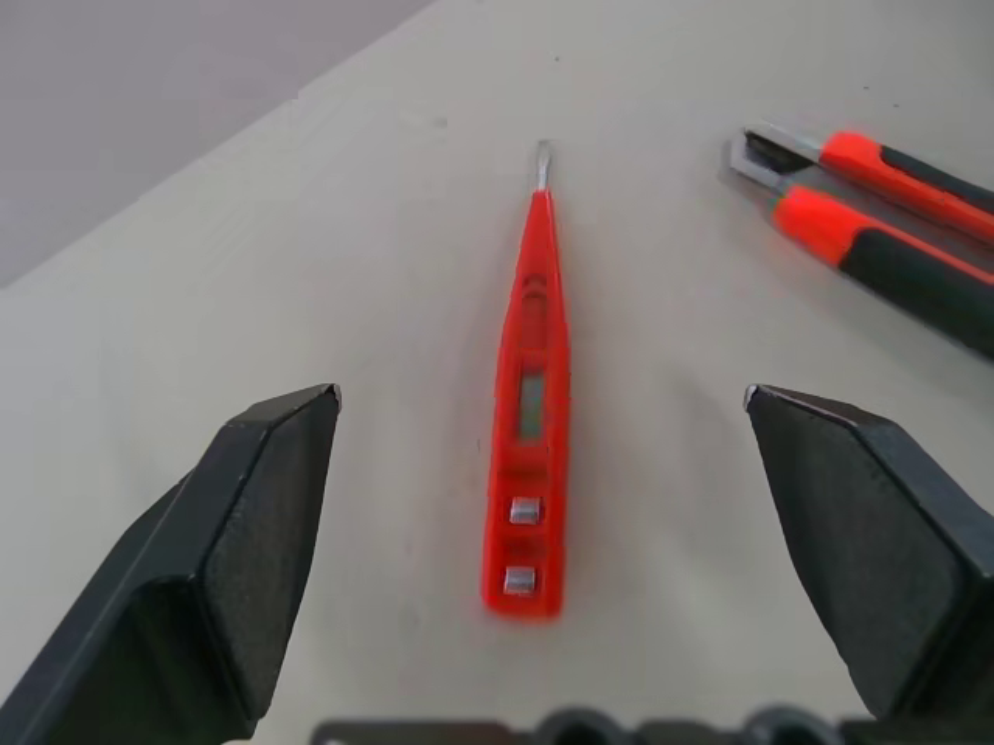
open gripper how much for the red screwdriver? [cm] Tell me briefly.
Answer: About 1.7 centimeters, judging by the image.
